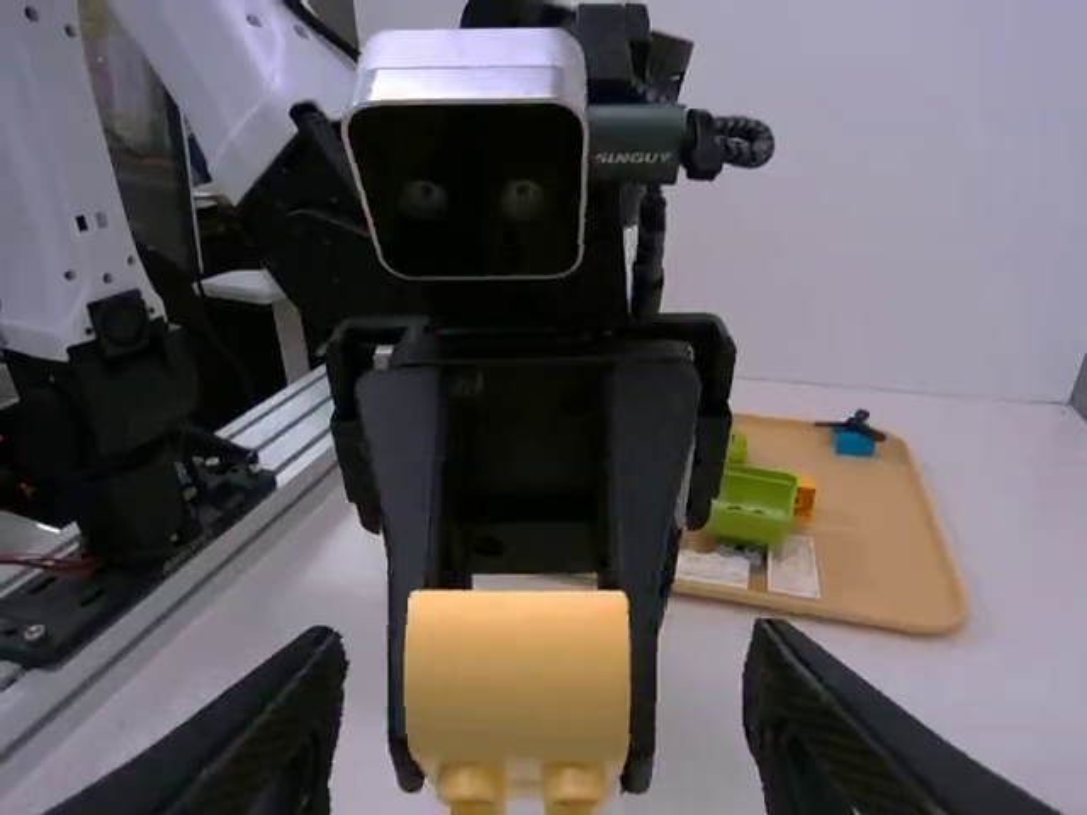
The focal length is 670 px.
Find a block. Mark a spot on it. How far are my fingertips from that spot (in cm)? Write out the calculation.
Where the fingertips would meet: pixel (550, 659), depth ≈ 9.5 cm
Block: pixel (515, 676), depth ≈ 9.0 cm
Ahead = object depth - fingertip depth = 9.0 - 9.5 = -0.5 cm
Right of the fingertips ≈ -0.5 cm
Down from the fingertips ≈ 0.1 cm
Distance = √(ahead² + right² + down²) = √((-0.5)² + (-0.5)² + 0.1²) = 0.7 cm
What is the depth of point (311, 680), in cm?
8.4
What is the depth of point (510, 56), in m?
0.111
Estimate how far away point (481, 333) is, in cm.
16.1
